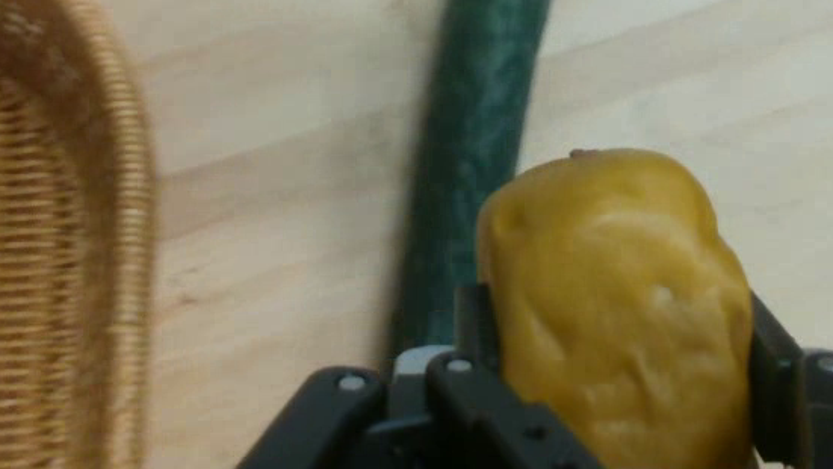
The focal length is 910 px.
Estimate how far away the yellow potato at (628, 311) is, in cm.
14.9
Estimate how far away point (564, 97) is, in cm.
35.9
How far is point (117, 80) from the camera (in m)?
0.282
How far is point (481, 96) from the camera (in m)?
0.316
